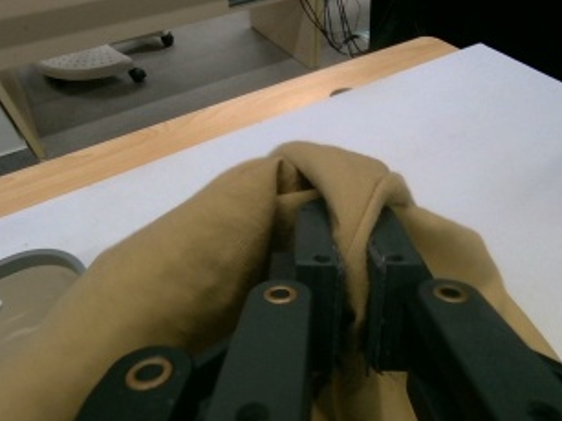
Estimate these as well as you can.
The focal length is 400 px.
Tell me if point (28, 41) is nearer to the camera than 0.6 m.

no

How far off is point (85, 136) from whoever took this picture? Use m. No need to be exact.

roughly 1.5 m

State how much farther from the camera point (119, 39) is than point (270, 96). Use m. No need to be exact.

roughly 0.8 m

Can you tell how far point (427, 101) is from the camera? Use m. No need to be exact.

roughly 0.5 m

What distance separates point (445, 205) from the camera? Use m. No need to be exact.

roughly 0.4 m

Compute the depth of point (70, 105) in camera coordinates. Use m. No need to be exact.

roughly 1.6 m

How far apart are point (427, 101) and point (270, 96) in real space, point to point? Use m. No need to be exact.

roughly 0.2 m

